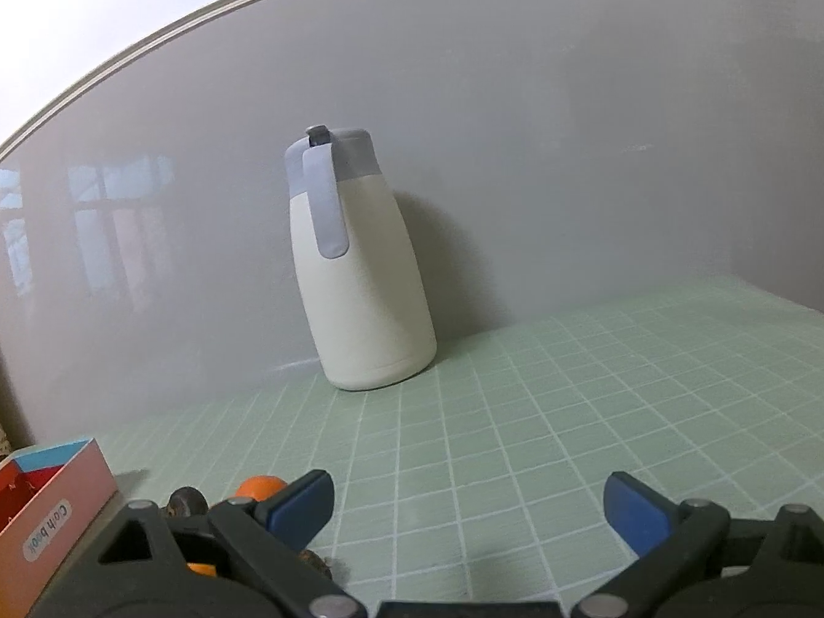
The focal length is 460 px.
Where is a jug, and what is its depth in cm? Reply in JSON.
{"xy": [359, 283], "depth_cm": 42.4}
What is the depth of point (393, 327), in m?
0.451
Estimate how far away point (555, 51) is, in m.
0.482
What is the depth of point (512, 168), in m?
0.530
